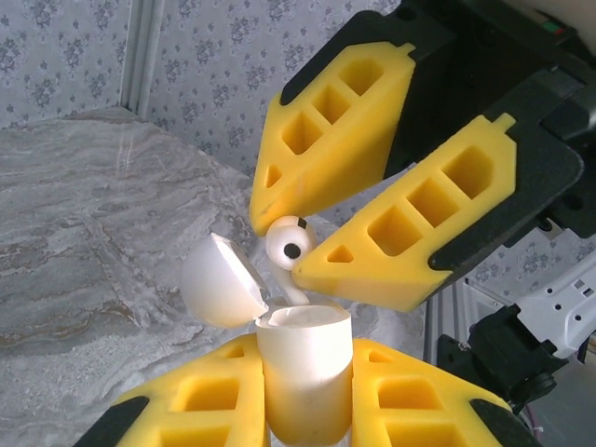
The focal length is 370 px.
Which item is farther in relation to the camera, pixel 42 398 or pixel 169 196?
pixel 169 196

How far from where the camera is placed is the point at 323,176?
4.36 inches

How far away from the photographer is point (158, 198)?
1.841ft

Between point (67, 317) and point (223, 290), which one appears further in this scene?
point (67, 317)

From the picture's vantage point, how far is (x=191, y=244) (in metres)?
0.510

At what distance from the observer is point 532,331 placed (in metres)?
0.375

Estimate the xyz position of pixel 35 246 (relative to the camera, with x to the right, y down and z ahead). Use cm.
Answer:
(-30.1, 2.5, 40.8)

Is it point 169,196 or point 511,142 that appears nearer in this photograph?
point 511,142

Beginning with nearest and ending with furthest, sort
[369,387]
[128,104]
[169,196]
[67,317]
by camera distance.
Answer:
[369,387] < [67,317] < [169,196] < [128,104]

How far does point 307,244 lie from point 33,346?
35.0cm

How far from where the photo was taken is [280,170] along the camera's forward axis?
0.104 metres

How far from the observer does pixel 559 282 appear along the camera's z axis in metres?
0.371

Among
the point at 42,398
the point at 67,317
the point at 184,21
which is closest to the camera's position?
the point at 42,398

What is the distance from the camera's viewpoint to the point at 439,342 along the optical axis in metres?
0.548

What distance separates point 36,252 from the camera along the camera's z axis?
402 millimetres

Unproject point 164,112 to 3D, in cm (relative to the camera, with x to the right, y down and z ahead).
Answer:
(-30.5, -24.7, 80.3)

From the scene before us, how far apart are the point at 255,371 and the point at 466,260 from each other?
0.168ft

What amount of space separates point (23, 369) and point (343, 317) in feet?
1.157

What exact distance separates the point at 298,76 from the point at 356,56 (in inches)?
0.70

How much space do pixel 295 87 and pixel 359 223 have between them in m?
0.047

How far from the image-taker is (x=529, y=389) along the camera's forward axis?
37.5 cm

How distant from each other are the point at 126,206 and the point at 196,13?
415mm

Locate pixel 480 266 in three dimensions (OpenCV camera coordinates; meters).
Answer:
(0.352, 0.084, 0.717)
